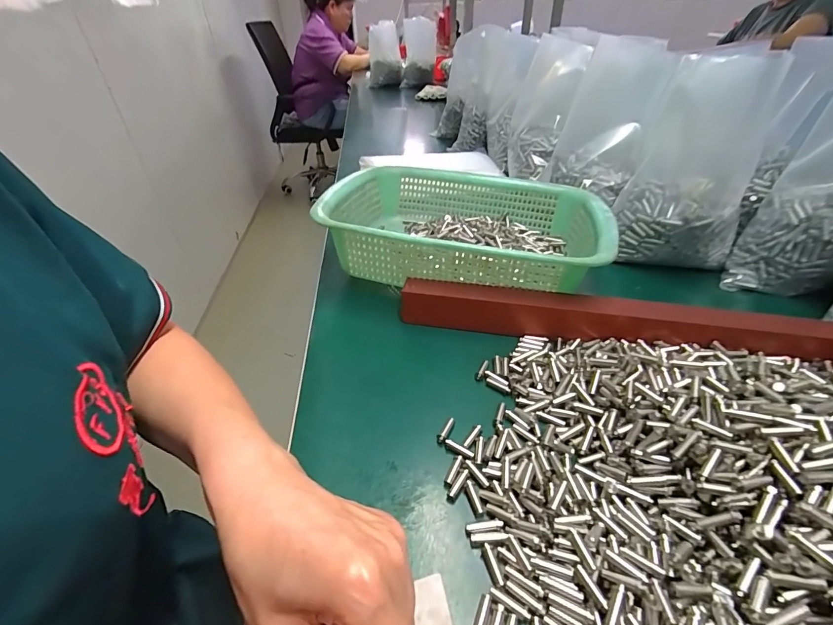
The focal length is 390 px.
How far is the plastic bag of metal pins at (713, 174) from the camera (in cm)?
44.0
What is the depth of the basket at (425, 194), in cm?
44.9
